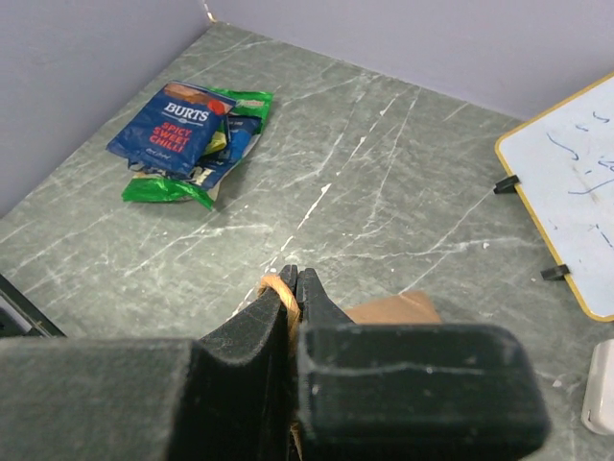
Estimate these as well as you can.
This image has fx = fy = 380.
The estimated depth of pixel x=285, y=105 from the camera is 0.74 m.
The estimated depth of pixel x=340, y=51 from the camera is 0.77 m.
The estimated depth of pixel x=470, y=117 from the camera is 0.66 m.
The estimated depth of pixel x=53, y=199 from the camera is 0.70 m.
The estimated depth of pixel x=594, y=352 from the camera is 0.46 m.
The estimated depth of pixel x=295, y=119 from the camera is 0.72 m.
